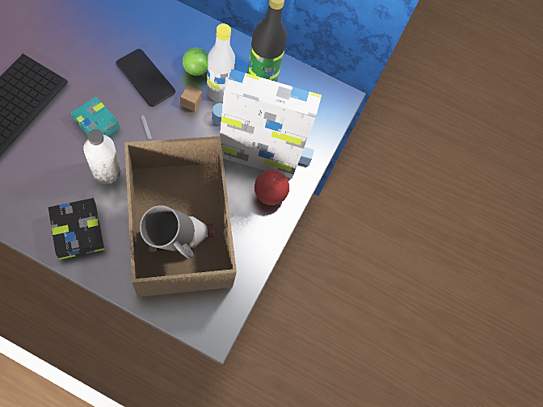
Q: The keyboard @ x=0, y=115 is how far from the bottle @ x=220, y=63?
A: ~51 centimeters
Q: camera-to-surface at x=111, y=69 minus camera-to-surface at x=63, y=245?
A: ~22 centimeters
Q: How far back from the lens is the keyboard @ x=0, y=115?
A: ~132 centimeters
